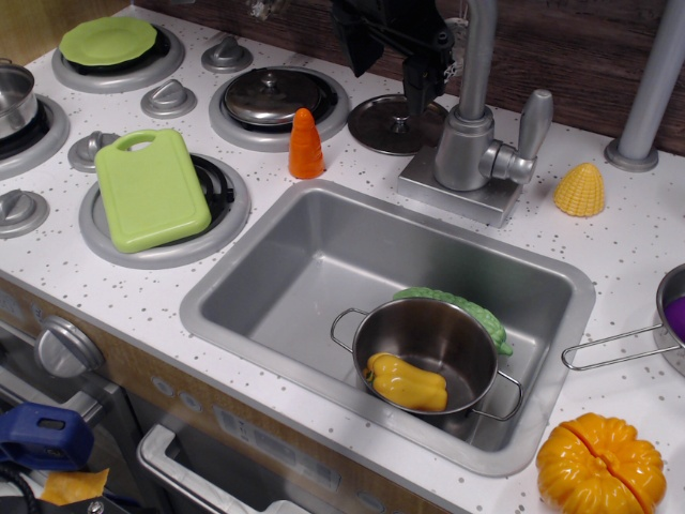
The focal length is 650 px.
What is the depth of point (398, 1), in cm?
37.4
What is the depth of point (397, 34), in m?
0.40
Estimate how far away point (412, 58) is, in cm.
38.5
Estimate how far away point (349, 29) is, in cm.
42.1
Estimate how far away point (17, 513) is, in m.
0.25
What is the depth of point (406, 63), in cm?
39.0
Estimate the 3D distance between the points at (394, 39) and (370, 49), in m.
0.05
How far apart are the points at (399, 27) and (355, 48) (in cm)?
6.3
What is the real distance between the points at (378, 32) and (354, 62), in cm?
3.9
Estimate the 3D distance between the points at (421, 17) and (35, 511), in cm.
31.6
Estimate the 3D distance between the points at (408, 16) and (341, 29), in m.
0.06
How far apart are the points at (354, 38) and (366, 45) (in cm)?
1.5
